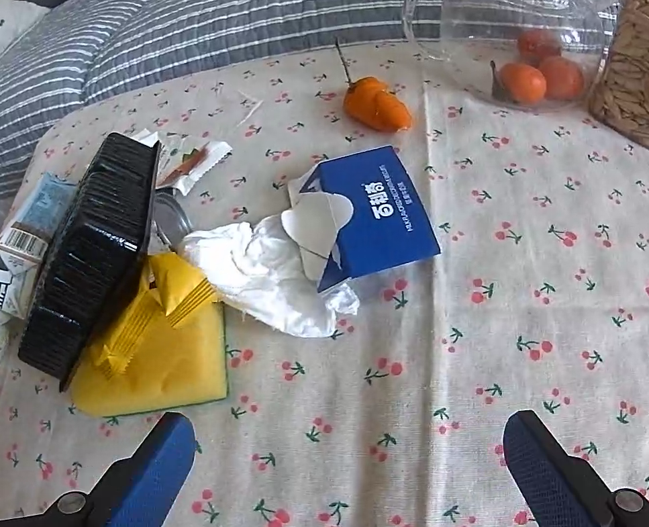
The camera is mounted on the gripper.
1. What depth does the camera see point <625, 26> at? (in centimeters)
19.9 cm or so.
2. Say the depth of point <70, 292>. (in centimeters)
Maybe 15.5 cm.
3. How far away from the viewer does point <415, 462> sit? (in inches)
Approximately 6.4 in.
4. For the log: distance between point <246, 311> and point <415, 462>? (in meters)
It comes to 0.107 m.
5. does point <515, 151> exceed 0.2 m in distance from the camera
Yes.
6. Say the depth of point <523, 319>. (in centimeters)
Approximately 19.1 cm.
